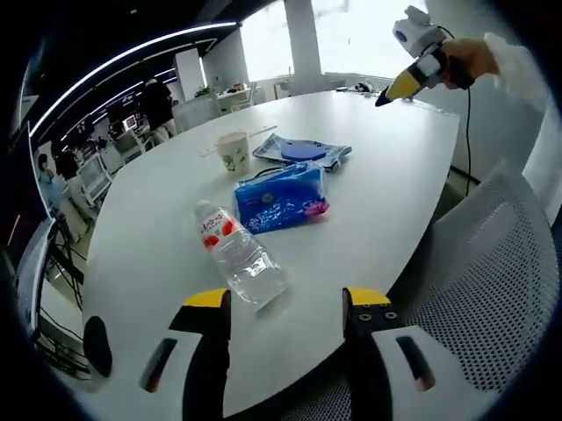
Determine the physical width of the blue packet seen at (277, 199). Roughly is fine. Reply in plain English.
About 0.13 metres.
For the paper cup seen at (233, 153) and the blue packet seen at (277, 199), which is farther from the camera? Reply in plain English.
The paper cup is deeper.
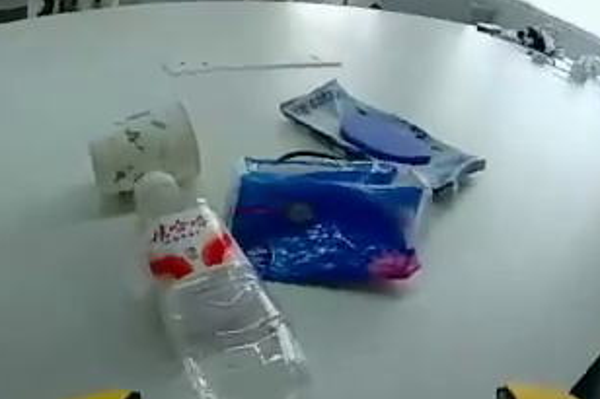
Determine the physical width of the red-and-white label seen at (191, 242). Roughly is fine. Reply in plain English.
About 0.04 metres.
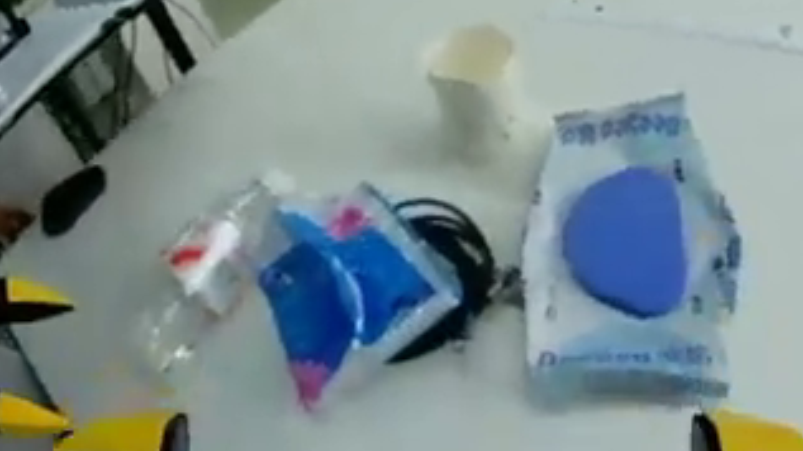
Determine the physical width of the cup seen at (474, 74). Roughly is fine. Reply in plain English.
About 0.06 metres.
